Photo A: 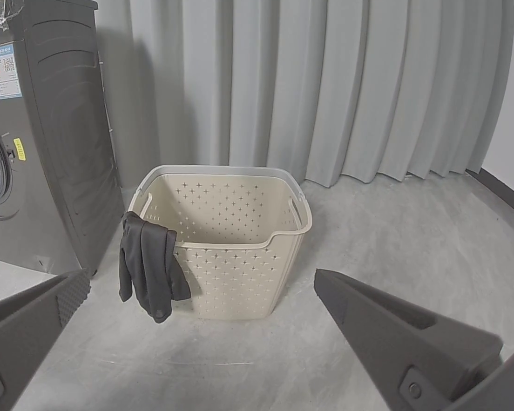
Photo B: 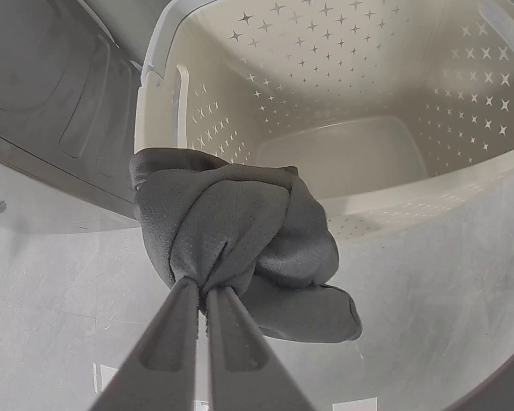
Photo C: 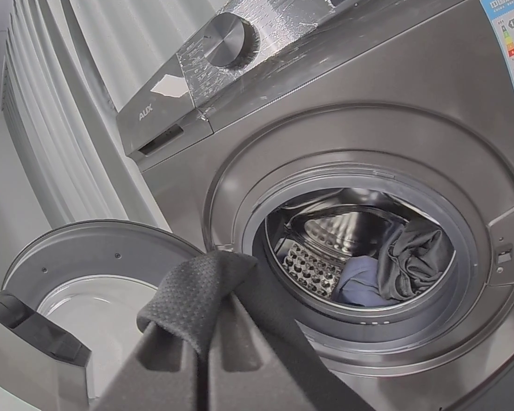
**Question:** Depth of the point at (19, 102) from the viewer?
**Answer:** 1672 mm

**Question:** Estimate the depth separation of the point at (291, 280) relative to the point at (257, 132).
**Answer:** 215 mm

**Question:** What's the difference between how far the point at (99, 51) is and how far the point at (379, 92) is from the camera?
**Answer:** 738 mm

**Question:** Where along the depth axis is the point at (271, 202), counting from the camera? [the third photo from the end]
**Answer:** 721 mm

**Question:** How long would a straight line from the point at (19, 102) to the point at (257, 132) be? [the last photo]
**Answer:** 3096 mm

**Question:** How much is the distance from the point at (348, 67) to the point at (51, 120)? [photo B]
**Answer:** 473 mm

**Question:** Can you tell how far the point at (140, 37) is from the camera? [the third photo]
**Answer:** 831 mm

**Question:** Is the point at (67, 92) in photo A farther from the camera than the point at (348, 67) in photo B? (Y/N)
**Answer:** Y

